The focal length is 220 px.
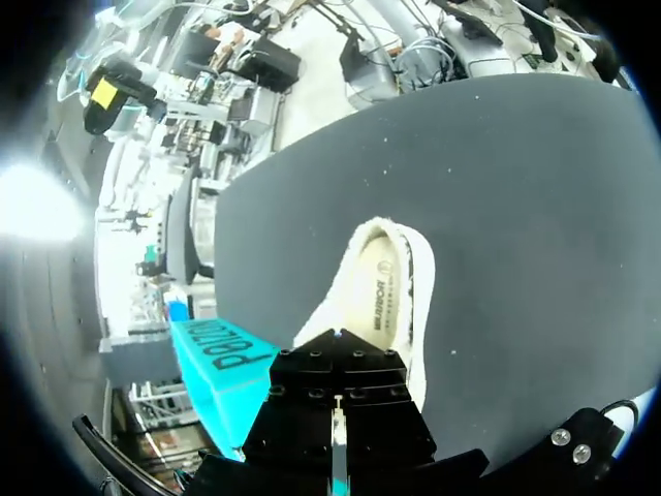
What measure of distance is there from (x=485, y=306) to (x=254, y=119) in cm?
189.5

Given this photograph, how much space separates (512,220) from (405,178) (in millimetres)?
120

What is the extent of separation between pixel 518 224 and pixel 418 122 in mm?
152

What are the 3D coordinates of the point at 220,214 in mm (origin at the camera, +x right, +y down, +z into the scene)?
(-332, -112, 558)

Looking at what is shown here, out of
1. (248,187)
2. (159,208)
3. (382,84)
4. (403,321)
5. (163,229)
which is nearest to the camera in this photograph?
(403,321)

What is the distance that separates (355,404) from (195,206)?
1.257m

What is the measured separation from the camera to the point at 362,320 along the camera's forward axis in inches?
7.86

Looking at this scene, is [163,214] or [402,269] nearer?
[402,269]

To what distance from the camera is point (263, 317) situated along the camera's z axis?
39.0cm

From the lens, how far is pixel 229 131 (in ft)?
5.723

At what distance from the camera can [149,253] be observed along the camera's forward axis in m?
2.798

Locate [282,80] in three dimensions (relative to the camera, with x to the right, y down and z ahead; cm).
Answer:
(-49.3, -158.9, 148.9)

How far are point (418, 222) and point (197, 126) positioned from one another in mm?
4036

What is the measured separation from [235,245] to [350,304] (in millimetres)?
373

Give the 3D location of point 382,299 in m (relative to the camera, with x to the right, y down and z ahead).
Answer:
(0.043, 0.043, 0.199)

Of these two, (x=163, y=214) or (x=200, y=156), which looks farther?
(x=200, y=156)

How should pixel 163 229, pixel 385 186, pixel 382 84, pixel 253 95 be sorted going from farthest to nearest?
pixel 163 229
pixel 253 95
pixel 382 84
pixel 385 186

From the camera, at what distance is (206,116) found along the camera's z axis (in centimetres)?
142.2

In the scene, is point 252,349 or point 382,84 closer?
point 252,349

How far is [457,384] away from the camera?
170 millimetres

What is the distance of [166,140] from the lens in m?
2.173

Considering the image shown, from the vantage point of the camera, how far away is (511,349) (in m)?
0.139

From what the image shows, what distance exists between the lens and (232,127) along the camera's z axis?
1759 mm
